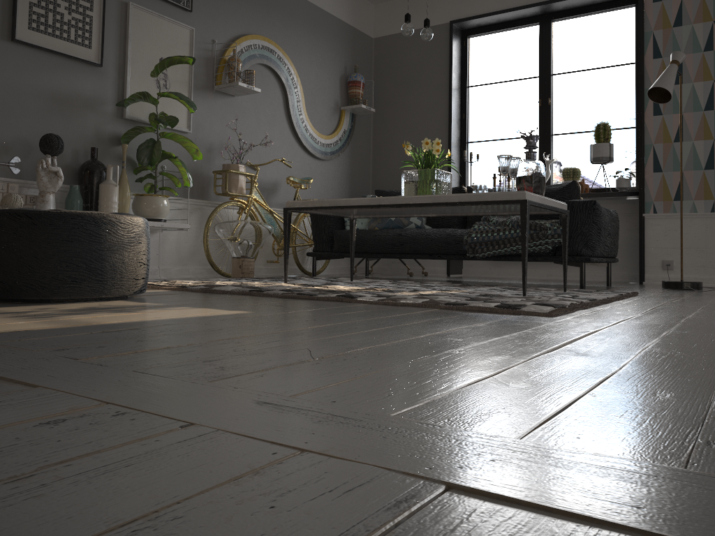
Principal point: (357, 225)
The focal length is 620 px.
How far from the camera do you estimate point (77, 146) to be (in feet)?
12.8

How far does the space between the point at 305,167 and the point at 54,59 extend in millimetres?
2522

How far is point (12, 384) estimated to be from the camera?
0.90 metres

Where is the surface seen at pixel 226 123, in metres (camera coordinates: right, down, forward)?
(-1.06, -0.83, 4.99)

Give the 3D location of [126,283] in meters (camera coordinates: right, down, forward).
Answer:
(-0.91, 0.22, 2.42)

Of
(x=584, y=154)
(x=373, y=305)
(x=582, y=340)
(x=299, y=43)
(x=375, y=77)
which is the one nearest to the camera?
(x=582, y=340)

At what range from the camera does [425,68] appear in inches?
257

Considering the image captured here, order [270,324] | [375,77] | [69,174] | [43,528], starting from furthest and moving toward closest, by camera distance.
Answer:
[375,77], [69,174], [270,324], [43,528]

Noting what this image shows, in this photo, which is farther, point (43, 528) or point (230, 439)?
point (230, 439)

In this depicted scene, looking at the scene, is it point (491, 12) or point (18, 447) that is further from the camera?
point (491, 12)

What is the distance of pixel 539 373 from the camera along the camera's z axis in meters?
1.05

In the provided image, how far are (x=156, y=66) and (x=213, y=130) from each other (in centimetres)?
83

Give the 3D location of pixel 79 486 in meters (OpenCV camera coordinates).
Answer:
(-0.23, 0.21, 0.51)

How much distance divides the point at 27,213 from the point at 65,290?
31 cm

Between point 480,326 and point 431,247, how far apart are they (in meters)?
2.71

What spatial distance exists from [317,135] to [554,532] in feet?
18.5

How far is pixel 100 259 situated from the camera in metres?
2.31

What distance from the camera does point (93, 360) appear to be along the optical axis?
1.10 metres

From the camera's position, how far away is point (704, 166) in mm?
5051

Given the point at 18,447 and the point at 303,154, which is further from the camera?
the point at 303,154

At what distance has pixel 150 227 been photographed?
13.5 feet

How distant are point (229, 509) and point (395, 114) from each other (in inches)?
252

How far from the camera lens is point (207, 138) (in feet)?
15.8
